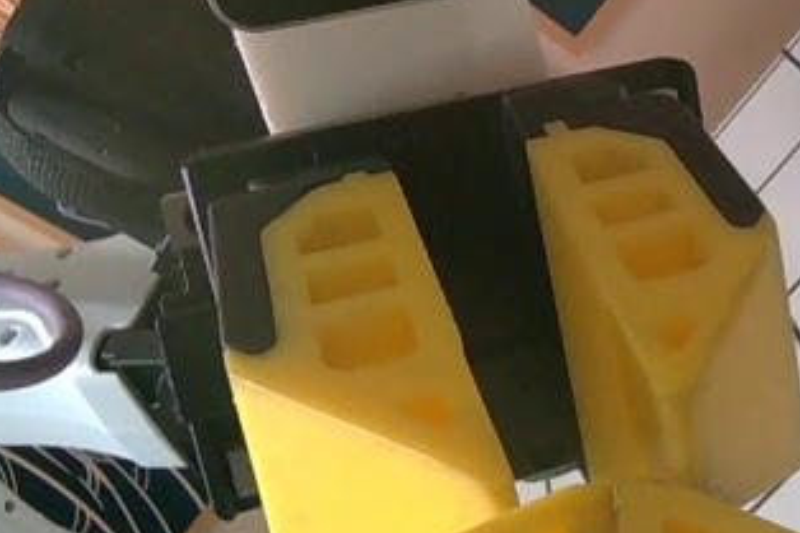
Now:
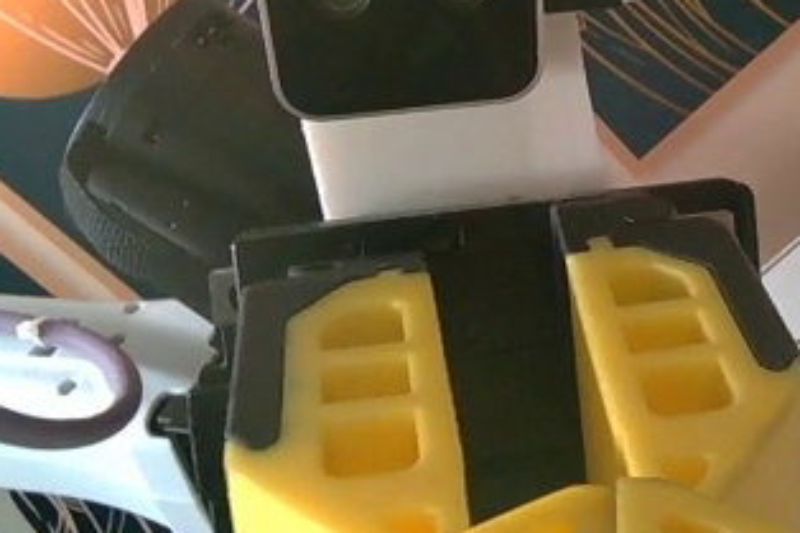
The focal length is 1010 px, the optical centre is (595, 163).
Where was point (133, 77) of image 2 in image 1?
moved
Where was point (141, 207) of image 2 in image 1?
moved
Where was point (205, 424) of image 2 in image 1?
moved
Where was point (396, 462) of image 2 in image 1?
moved
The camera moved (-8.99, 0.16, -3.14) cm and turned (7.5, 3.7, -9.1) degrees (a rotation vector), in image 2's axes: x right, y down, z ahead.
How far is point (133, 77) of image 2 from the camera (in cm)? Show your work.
In image 1: it moved, so can't triangulate
Estimated depth ≈ 22.1 cm
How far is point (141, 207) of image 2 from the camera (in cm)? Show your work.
In image 1: it moved, so can't triangulate
Estimated depth ≈ 22.7 cm
